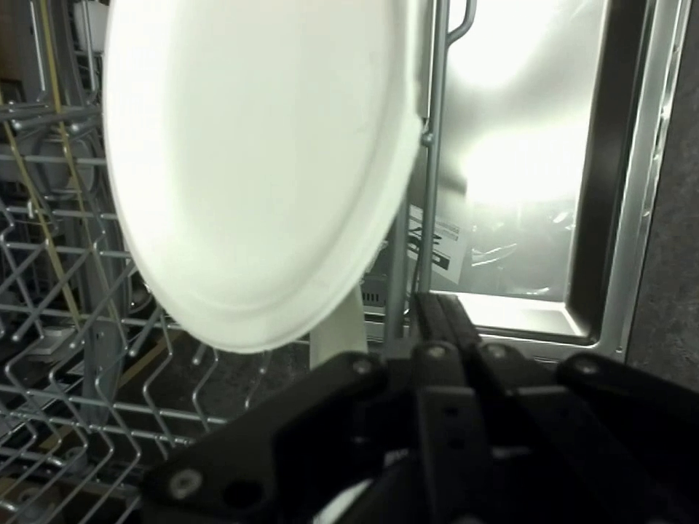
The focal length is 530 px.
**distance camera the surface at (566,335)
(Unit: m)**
0.662 metres from the camera.

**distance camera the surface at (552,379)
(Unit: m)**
0.118 metres from the camera.

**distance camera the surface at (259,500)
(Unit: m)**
0.086 metres from the camera.

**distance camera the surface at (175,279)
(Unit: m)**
0.201 metres from the camera.

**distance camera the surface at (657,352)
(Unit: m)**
0.882 metres from the camera.

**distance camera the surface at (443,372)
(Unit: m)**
0.119 metres from the camera.

